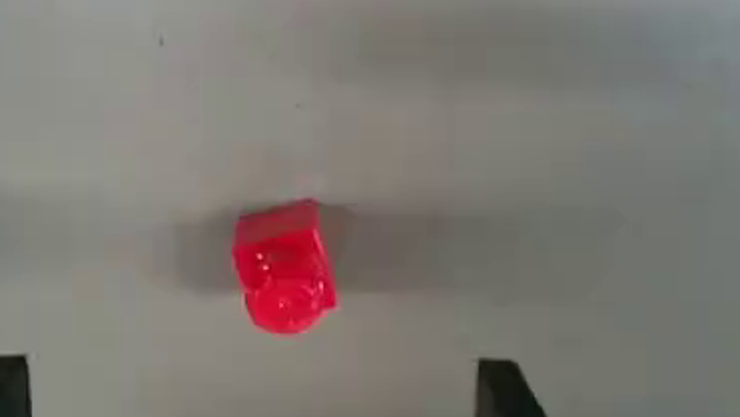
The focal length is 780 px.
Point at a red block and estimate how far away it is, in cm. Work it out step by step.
Location: (280, 254)
Edge pixels: (239, 279), (327, 261)
Size in the image = sqrt((327 - 239)^2 + (279 - 261)^2) = 90 px
Real size ≈ 3.2 cm
Distance = focal length * real size / size in the image = 780 * 3.2 / 90 = 27.7 cm
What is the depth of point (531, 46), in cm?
30.0
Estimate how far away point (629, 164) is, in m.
0.31
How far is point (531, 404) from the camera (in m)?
0.12
